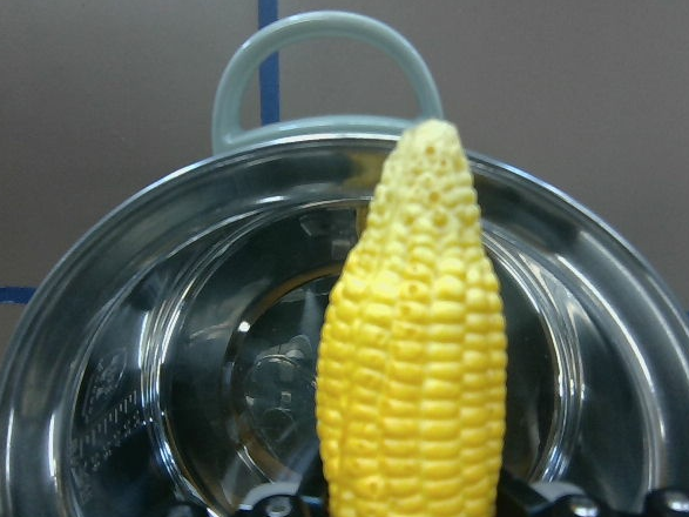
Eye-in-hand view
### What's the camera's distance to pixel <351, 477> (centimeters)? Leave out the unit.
13

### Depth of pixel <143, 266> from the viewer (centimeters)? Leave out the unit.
17

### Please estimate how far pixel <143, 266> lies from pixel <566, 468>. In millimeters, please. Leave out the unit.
195

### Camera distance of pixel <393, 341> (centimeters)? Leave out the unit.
12

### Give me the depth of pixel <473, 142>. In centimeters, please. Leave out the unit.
28

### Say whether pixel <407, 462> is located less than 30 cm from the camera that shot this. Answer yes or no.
yes

